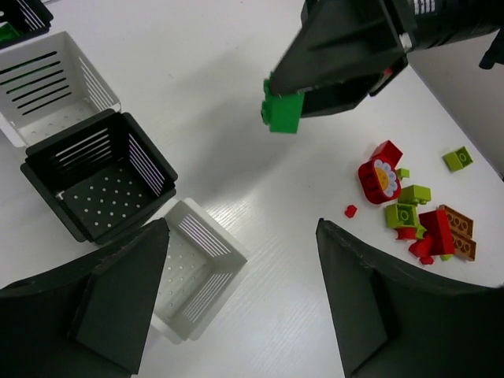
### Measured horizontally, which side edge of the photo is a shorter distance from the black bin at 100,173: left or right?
Left.

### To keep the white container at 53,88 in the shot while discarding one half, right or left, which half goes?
Right.

